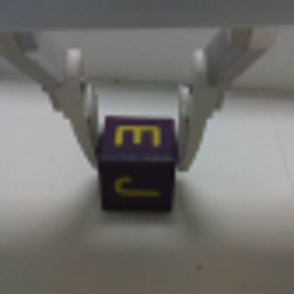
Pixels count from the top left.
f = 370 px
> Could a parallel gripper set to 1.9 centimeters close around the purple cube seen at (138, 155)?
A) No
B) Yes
A
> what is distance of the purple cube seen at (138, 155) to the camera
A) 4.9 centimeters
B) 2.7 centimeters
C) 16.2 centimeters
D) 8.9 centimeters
C
